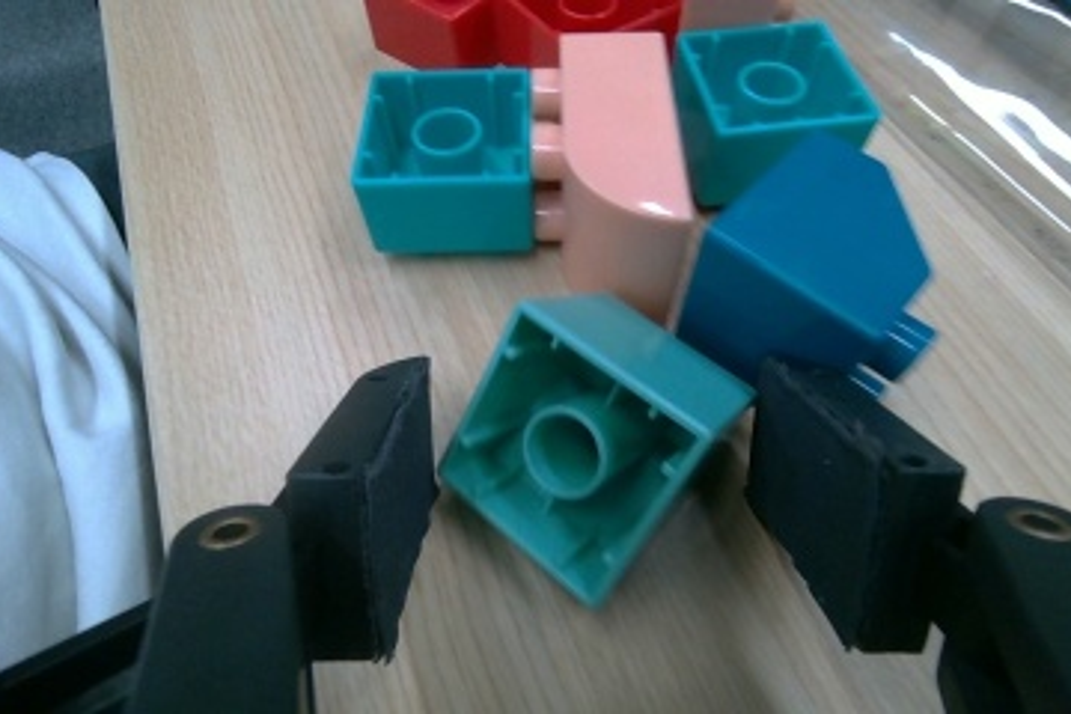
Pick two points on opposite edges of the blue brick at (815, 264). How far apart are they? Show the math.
Actual size ≈ 3.0 cm
Edges: (706, 233), (918, 294)
Size in pixels = √((918 - 706)² + (294 - 233)²) = 221 px
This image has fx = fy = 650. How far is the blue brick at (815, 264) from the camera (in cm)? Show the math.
Depth = focal length × actual size / size in pixels = 650 × 3.0 / 221 = 8.8 cm
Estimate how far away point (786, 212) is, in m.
0.096
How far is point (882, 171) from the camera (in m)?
0.100
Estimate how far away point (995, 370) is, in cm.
11.8
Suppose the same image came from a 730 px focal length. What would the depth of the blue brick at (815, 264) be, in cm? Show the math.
Depth = focal length × actual size / size in pixels = 730 × 3.0 / 221 = 9.9 cm
